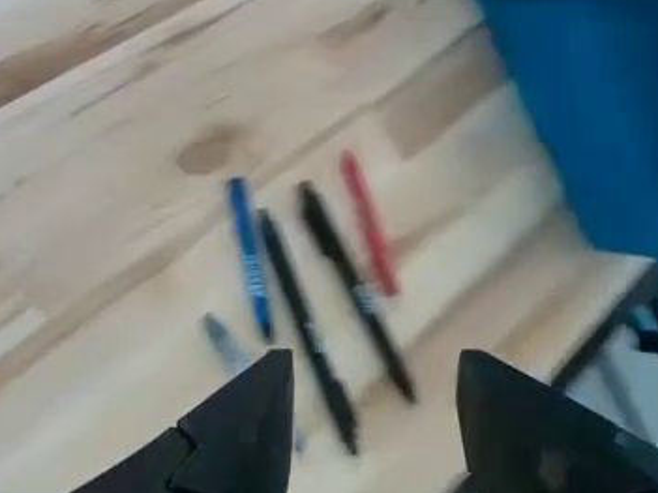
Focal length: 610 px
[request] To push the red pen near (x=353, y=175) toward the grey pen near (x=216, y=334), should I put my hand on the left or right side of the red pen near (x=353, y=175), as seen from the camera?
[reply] right
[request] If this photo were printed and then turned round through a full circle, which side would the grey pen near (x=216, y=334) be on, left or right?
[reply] left
